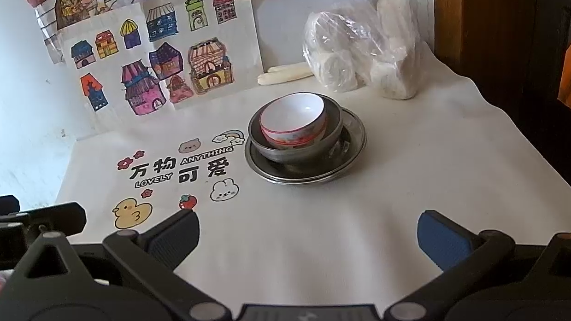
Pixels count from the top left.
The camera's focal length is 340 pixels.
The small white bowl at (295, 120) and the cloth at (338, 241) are 162 millimeters apart.
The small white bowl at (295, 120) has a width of 85 millimeters.
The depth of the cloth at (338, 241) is 361 millimeters.
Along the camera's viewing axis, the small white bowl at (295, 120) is 436 millimeters out.
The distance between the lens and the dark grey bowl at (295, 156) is 416 millimeters.
